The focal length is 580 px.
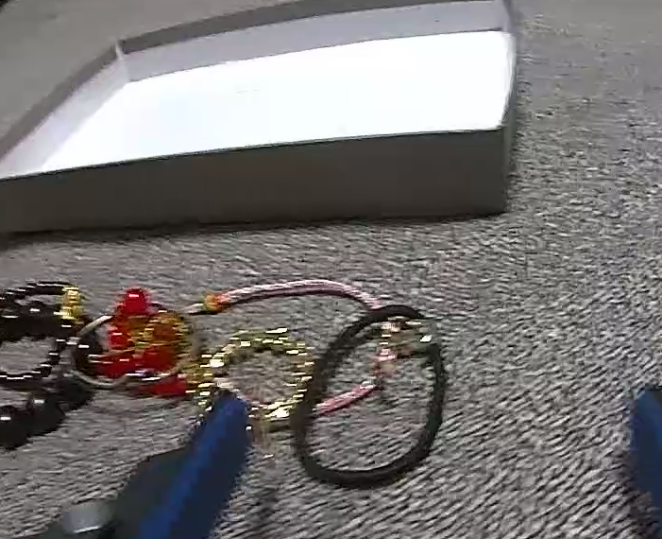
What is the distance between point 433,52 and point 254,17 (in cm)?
13.2

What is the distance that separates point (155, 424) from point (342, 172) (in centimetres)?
10.8

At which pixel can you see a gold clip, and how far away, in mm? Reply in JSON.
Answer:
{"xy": [252, 365], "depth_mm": 181}

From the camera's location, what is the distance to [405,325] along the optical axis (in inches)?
6.92

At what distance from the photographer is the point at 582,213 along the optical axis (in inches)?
7.66

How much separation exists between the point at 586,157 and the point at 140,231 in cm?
19.9

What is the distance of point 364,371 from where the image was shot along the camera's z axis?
0.167 metres

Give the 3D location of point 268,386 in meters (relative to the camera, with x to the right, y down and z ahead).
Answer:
(-0.019, 0.035, 0.173)

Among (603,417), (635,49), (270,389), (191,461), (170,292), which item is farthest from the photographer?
(635,49)

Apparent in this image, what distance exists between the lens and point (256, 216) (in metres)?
0.235

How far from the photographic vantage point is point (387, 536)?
0.405ft

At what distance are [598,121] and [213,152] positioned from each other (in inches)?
6.60

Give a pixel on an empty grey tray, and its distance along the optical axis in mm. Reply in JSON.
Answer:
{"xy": [252, 197], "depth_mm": 228}

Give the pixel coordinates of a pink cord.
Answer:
[290, 289]

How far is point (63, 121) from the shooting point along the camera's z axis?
0.365 meters

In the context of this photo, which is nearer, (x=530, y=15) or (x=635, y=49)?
(x=635, y=49)

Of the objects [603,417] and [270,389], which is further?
[270,389]

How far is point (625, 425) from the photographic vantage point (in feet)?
0.417

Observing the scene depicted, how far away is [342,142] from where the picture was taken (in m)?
0.201

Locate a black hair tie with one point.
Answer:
[375, 403]

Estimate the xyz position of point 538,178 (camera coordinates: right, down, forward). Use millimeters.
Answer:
(81, -36, 216)
